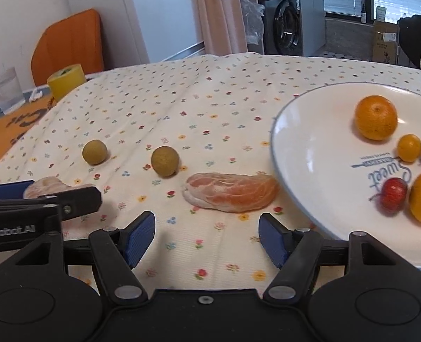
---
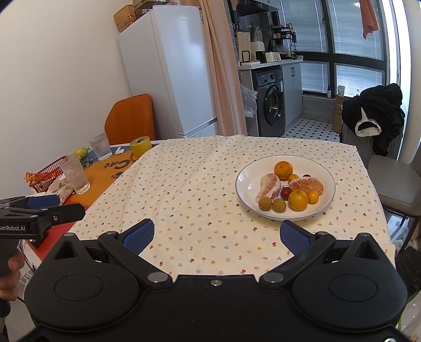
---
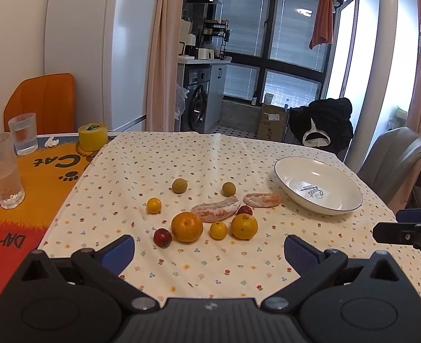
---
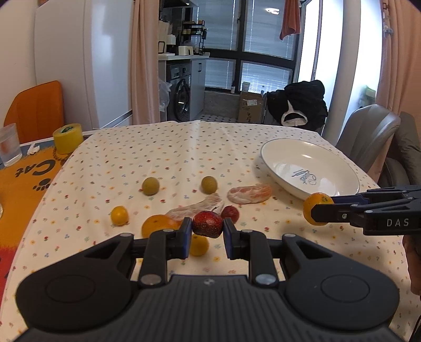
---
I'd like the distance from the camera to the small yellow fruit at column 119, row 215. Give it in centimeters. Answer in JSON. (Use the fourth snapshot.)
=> {"answer_cm": 22.9}
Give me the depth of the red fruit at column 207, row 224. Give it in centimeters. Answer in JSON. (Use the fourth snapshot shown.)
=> {"answer_cm": 14.1}
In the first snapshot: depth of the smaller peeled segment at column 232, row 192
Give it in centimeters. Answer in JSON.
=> {"answer_cm": 17.9}
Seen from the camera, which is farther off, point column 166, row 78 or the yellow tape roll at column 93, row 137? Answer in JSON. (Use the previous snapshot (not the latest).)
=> {"answer": "point column 166, row 78"}
